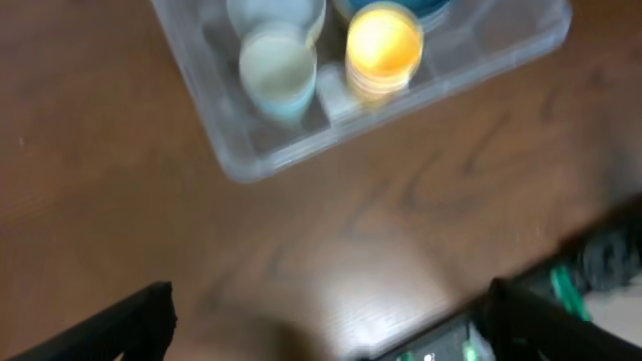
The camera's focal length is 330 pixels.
- Relative to the gripper, is the light blue cup @ [277, 61] on the left? Return a boolean.
- true
- Where along the depth axis is the light blue cup @ [277, 61], counting from the camera?
- 33 centimetres
- Please report the up or down distance, in the wrist camera image, between the gripper's pointing line and the light blue cup @ [277, 61].
- 4 centimetres up
